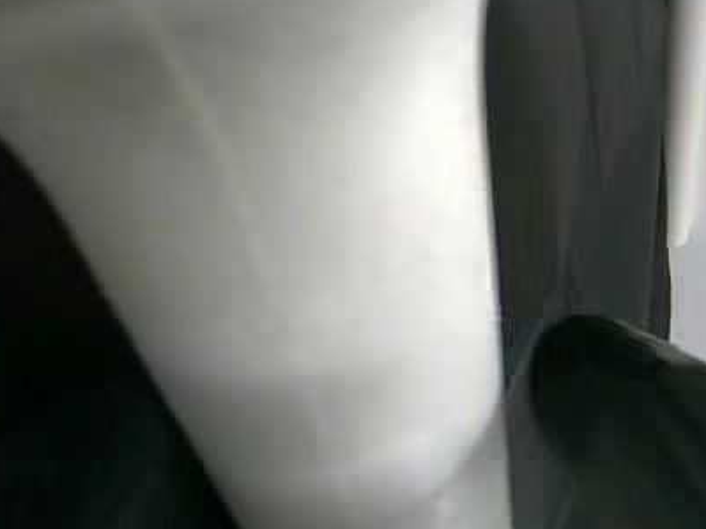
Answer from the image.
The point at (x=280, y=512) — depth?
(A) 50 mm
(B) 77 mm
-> B
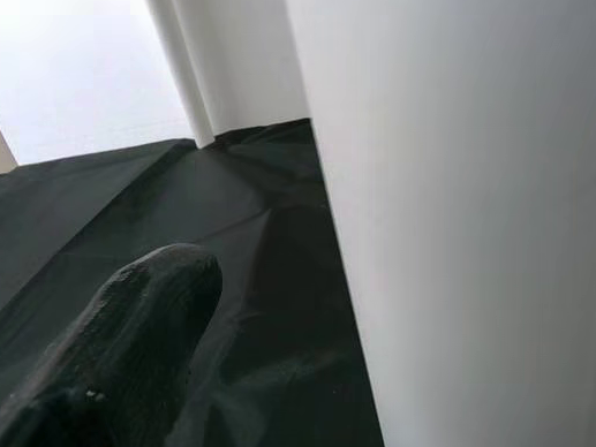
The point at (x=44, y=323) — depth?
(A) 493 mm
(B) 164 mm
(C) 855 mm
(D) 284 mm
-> D
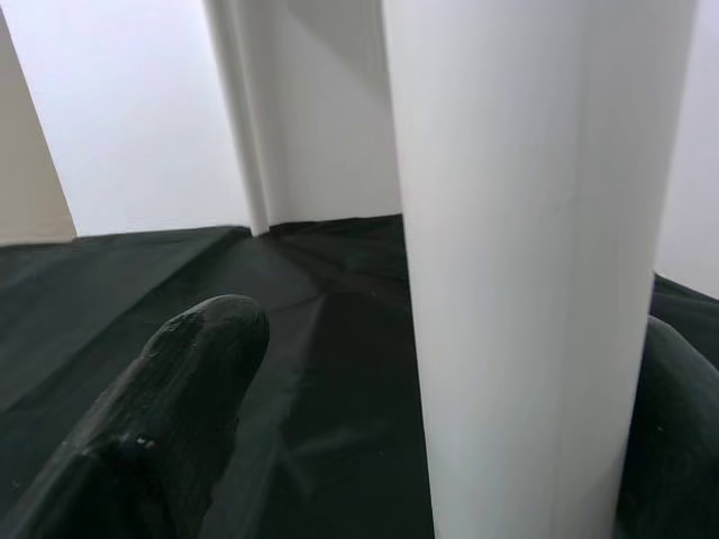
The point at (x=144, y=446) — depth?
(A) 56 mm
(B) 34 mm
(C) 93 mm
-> A
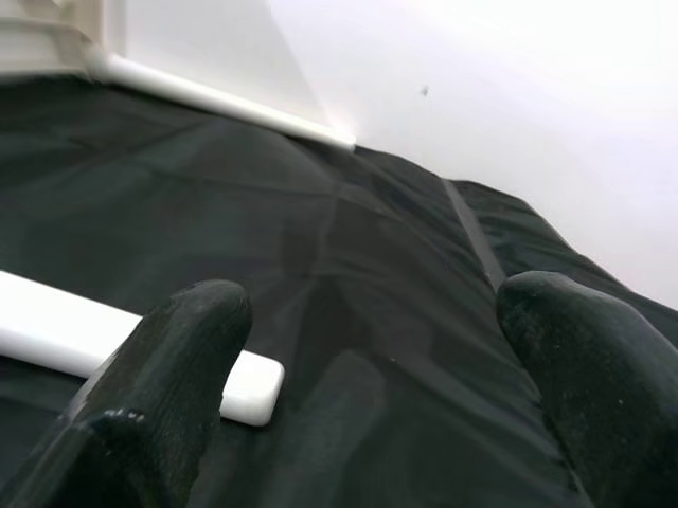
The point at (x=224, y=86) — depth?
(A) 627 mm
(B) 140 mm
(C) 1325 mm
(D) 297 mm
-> A
